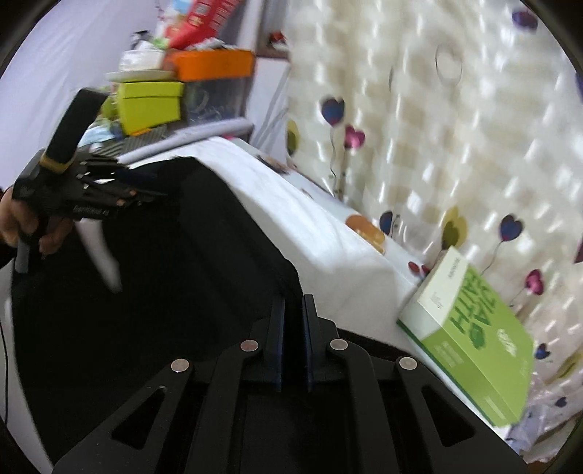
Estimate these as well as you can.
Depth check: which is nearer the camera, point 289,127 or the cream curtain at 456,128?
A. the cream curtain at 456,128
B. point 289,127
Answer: A. the cream curtain at 456,128
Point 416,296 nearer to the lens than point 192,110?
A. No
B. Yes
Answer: B. Yes
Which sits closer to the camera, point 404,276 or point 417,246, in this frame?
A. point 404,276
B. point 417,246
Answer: A. point 404,276
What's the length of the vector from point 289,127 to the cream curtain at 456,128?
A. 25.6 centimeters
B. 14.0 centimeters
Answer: A. 25.6 centimeters
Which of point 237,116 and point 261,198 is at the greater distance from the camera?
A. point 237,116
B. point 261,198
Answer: A. point 237,116
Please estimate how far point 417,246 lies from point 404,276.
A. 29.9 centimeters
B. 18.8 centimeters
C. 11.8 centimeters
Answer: C. 11.8 centimeters
